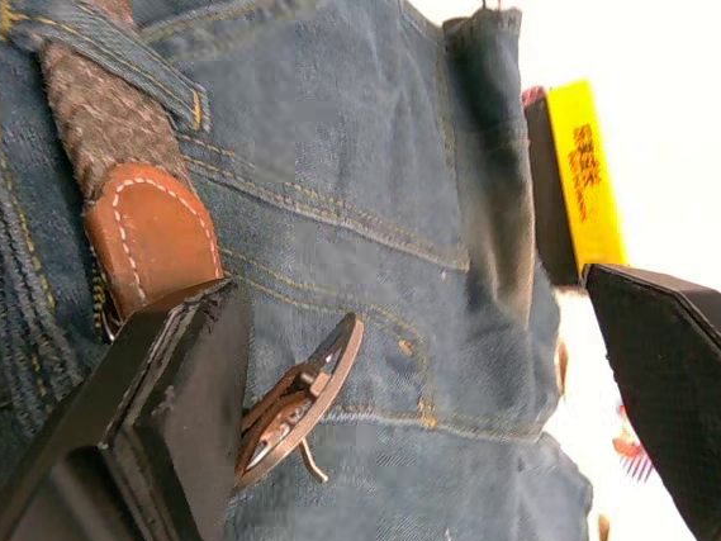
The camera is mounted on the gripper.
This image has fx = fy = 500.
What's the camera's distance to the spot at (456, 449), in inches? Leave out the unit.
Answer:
8.8
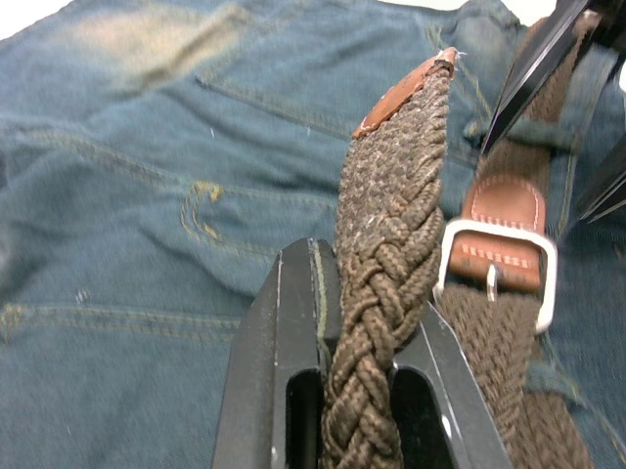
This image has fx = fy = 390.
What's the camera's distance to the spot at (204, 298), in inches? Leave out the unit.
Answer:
7.6
